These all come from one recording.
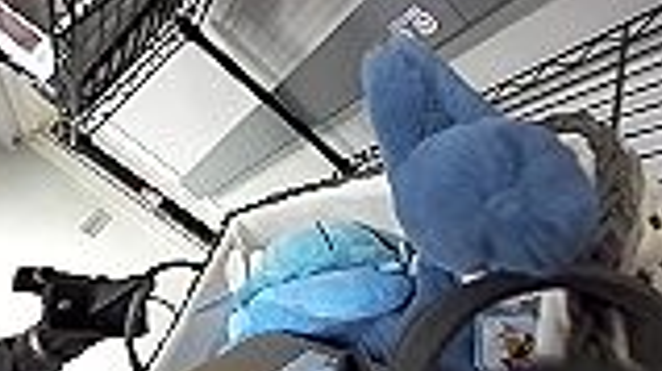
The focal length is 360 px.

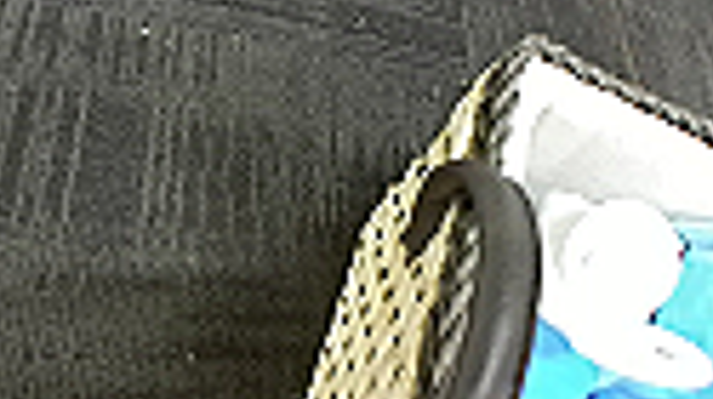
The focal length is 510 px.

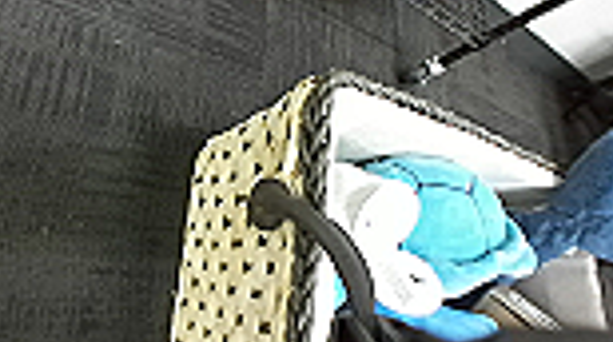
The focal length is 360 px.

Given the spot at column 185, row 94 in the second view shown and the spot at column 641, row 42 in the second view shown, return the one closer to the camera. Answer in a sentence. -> Between the spot at column 185, row 94 in the second view shown and the spot at column 641, row 42 in the second view shown, the one that comes first in depth is the spot at column 185, row 94 in the second view shown.
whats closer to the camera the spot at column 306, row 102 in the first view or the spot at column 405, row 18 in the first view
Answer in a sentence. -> Out of the spot at column 306, row 102 in the first view and the spot at column 405, row 18 in the first view, closest to the camera is the spot at column 405, row 18 in the first view.
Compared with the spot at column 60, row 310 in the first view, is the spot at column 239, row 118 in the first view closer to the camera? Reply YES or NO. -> NO
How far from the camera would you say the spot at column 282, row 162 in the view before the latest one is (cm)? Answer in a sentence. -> From the lens, the spot at column 282, row 162 in the view before the latest one is about 34.9 cm away.
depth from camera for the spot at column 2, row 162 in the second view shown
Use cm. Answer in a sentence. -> The z-distance from the camera to the spot at column 2, row 162 in the second view shown is 29.7 cm.
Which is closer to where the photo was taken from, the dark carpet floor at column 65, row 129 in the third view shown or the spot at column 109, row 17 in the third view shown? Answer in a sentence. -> Comparing how far the dark carpet floor at column 65, row 129 in the third view shown and the spot at column 109, row 17 in the third view shown are from the camera, the nearer is the dark carpet floor at column 65, row 129 in the third view shown.
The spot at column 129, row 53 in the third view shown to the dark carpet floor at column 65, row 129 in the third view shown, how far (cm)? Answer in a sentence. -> The actual distance between the spot at column 129, row 53 in the third view shown and the dark carpet floor at column 65, row 129 in the third view shown is close to 15.2 cm.
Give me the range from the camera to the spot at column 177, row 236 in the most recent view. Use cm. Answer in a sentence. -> In camera coordinates, the spot at column 177, row 236 in the most recent view has a depth of 50.4 cm.
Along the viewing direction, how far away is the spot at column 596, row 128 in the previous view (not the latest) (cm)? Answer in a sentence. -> In camera coordinates, the spot at column 596, row 128 in the previous view (not the latest) has a depth of 22.2 cm.
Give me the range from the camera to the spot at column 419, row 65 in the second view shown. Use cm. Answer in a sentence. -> Looking through the camera, the spot at column 419, row 65 in the second view shown is about 42.9 cm away.
